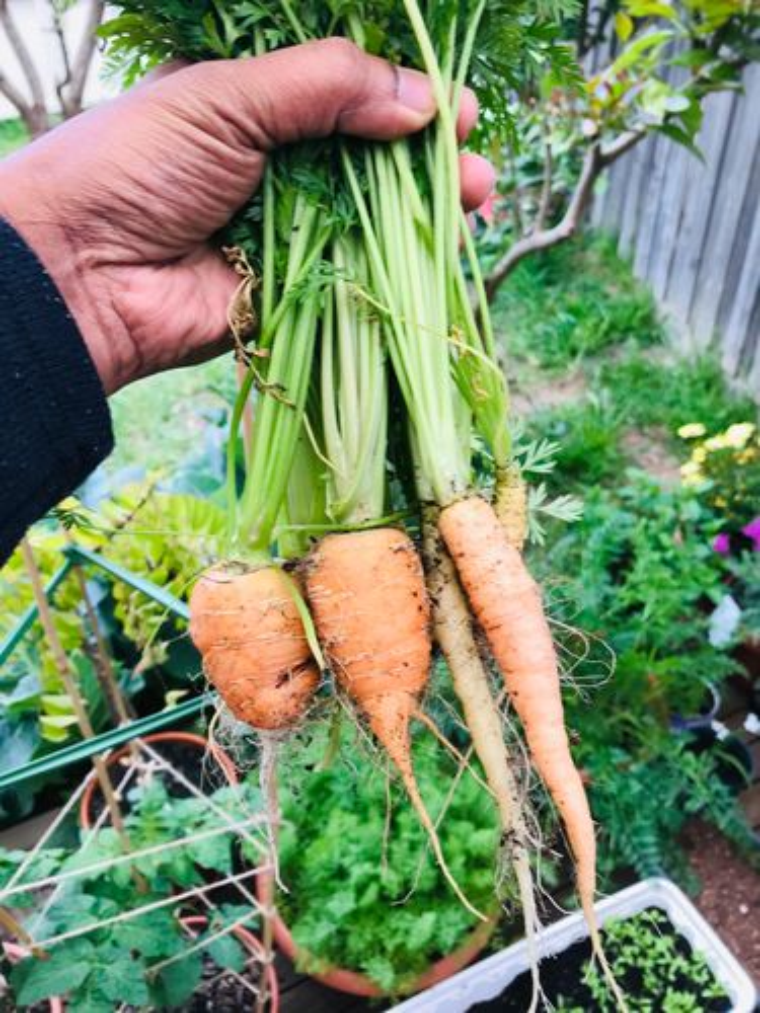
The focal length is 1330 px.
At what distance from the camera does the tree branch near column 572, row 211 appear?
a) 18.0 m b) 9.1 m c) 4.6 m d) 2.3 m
d
